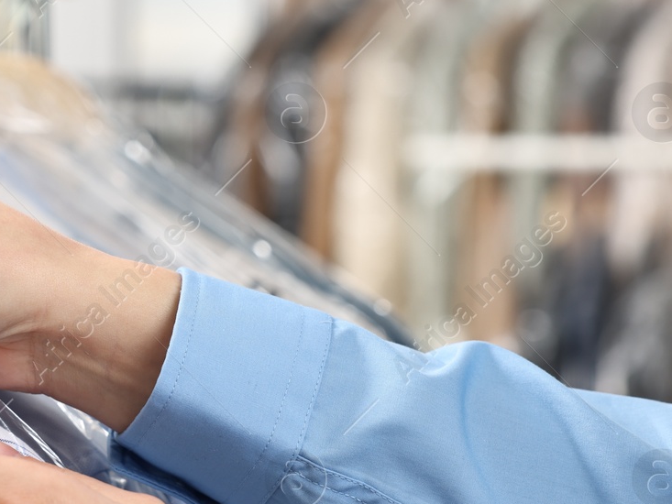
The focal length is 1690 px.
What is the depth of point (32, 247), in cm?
75.7
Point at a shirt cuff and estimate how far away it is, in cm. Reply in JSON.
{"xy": [234, 393], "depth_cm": 77.4}
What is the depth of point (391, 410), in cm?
78.3
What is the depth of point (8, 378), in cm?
77.9
